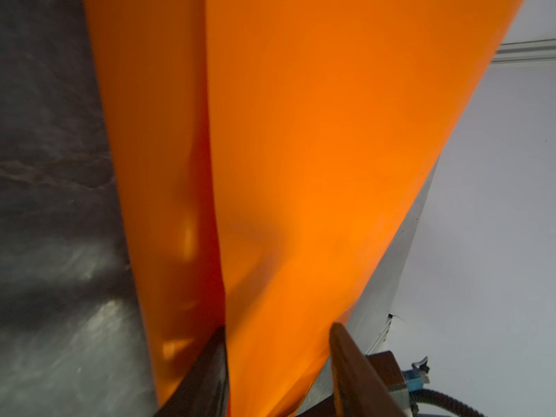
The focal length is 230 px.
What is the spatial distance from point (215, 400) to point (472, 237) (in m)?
0.76

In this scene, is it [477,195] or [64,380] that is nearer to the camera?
[64,380]

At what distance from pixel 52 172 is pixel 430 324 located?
869 millimetres

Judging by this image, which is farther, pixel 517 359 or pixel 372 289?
pixel 517 359

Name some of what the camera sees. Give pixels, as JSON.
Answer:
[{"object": "orange paper", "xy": [300, 163]}]

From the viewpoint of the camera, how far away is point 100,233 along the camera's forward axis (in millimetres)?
83

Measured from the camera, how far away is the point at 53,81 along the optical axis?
0.211 ft

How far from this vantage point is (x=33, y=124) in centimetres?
6.4

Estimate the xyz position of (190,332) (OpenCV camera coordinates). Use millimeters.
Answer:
(-37, 49, 100)

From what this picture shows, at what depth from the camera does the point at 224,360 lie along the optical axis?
0.271ft

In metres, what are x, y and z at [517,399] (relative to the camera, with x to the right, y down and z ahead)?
(0.591, 0.440, 0.589)

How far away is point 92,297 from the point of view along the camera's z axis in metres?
0.09

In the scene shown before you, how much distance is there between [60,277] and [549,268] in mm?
841

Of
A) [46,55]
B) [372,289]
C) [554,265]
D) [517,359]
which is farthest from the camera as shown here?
[517,359]

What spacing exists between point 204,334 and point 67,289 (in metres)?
0.05

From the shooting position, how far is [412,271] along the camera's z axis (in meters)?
0.71

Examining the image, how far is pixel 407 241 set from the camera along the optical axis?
57.4 cm

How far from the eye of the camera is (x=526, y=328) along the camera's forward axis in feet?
1.87
